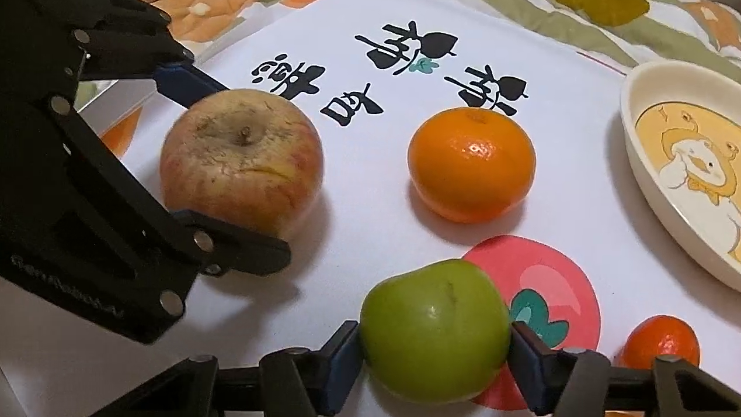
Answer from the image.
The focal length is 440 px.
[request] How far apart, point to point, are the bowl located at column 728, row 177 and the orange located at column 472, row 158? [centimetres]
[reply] about 19.5 centimetres
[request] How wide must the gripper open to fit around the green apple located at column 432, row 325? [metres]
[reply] about 0.046 metres
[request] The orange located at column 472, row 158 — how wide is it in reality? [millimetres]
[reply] about 57 millimetres
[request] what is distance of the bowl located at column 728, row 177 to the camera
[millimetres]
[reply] about 244 millimetres
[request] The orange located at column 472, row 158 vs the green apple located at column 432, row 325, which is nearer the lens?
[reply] the green apple
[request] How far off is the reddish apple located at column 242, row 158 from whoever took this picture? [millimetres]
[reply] about 145 millimetres
